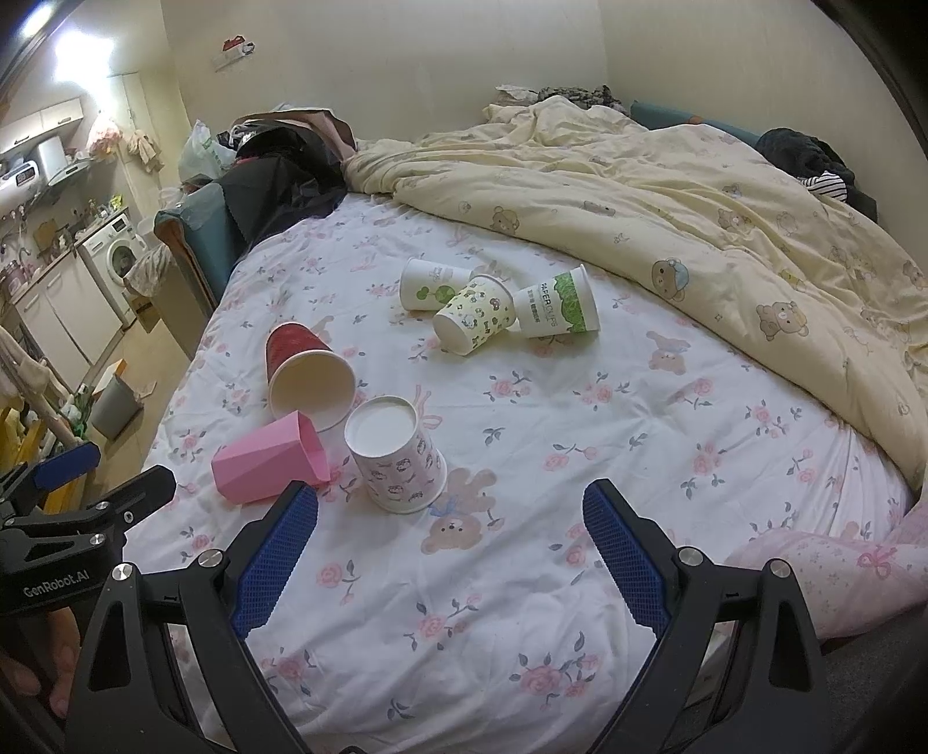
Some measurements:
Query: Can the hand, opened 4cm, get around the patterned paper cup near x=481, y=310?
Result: No.
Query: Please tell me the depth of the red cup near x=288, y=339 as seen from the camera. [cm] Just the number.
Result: 33.3
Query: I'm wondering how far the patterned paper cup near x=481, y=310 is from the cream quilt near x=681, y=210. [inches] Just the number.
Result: 16.8
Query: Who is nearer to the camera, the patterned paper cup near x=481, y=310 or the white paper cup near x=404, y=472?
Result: white paper cup
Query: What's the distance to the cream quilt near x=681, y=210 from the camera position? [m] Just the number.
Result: 0.452
